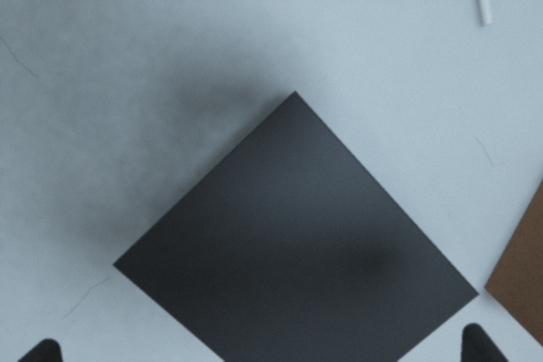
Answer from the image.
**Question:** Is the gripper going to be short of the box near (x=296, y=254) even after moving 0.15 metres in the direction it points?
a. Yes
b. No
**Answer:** b

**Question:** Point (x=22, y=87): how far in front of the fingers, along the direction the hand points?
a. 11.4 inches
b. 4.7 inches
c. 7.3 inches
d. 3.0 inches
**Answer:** b

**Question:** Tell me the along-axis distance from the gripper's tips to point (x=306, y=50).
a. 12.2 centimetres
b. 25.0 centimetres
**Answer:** a

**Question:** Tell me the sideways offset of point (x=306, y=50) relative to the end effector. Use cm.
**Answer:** 1.0 centimetres right

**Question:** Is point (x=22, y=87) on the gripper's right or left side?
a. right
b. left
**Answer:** b

